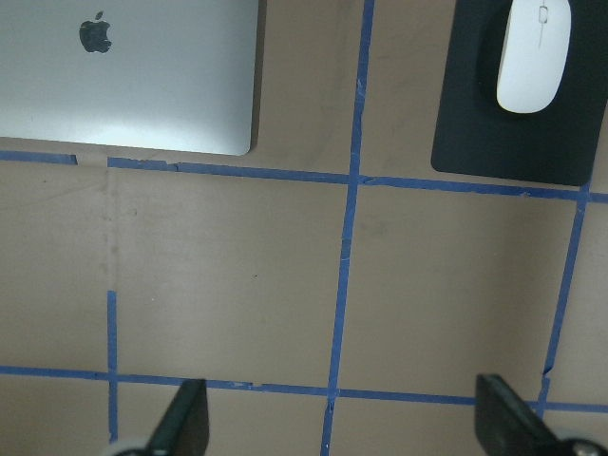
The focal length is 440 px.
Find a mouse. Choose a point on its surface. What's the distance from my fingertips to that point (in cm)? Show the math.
Where the fingertips would meet: pixel (338, 387), depth ≈ 16.0 cm
Mouse: pixel (537, 35), depth ≈ 40.1 cm
Forward = object depth - fingertip depth = 40.1 - 16.0 = 24.1 cm
Right of the fingertips ≈ 19.9 cm
Down from the fingertips ≈ -23.3 cm
Total distance = sqrt(forward^2 + right^2 + down^2) = sqrt(24.1^2 + 19.9^2 + (-23.3)^2) = 39.0 cm
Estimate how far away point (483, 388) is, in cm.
13.8
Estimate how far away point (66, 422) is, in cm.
50.4
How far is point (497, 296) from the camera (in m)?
0.475
